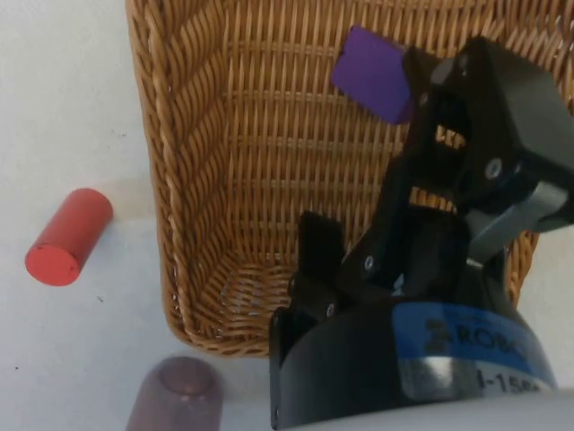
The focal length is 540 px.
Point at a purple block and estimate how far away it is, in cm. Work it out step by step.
Position in the image: (370, 73)
Edge pixels: (363, 105), (394, 44)
Span in the image = √((394 − 363)² + (105 − 44)²) = 68 px
True span ≈ 3.0 cm
Distance from the camera = focal length × true span ÷ span in the image = 540 × 3.0 ÷ 68 = 23.8 cm
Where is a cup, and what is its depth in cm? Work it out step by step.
Position in the image: (174, 393)
Edge pixels: (138, 393), (222, 393)
Span in the image = 222 − 138 = 84 px
True span ≈ 6.5 cm
Distance from the camera = focal length × true span ÷ span in the image = 540 × 6.5 ÷ 84 = 41.8 cm
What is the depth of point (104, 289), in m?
0.390
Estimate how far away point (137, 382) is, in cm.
44.8
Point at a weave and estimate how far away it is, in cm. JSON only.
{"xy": [269, 162], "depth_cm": 30.7}
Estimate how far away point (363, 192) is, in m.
0.315
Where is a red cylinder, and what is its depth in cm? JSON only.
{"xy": [68, 237], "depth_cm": 30.2}
